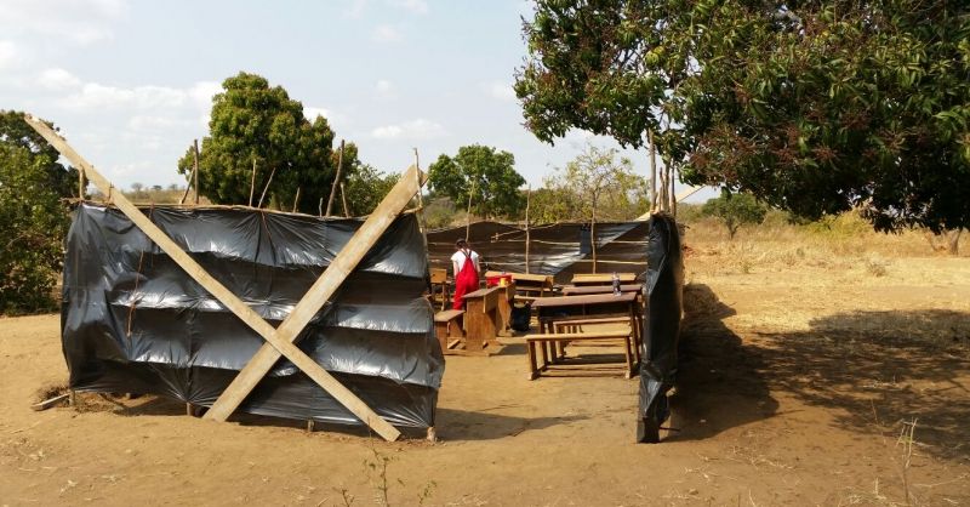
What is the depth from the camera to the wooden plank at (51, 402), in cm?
773.0
